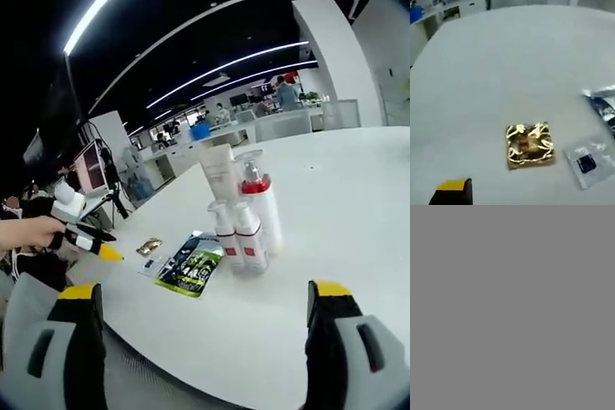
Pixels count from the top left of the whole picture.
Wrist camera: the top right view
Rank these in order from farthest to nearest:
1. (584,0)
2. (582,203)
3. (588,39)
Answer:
1. (584,0)
2. (588,39)
3. (582,203)

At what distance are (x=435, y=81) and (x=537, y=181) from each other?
316 mm

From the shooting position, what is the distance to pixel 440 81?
317mm

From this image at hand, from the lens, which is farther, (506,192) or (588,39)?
(588,39)

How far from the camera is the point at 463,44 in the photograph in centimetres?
44.4

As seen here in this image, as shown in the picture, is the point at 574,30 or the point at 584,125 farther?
the point at 574,30

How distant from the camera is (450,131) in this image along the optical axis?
0.220m

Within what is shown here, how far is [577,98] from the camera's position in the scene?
230mm

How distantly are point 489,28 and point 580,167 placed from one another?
0.550 metres

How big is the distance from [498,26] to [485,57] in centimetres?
24.8

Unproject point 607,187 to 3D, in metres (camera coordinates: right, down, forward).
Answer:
(0.115, 0.107, 0.129)

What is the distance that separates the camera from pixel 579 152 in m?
0.168

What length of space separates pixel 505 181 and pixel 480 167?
3.9 cm

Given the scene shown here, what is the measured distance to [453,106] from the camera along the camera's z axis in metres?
0.255

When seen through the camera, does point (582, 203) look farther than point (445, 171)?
No

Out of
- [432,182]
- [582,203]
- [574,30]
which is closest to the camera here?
[582,203]

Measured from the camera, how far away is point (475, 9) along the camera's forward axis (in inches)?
67.90

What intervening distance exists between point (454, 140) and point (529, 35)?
378 mm

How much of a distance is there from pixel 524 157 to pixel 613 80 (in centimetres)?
25.0

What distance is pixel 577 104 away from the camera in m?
0.222

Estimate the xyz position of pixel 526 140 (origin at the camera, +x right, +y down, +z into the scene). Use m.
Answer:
(0.019, 0.051, 0.192)

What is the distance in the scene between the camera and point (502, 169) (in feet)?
0.559

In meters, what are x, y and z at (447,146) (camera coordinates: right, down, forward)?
(-0.105, 0.063, 0.203)
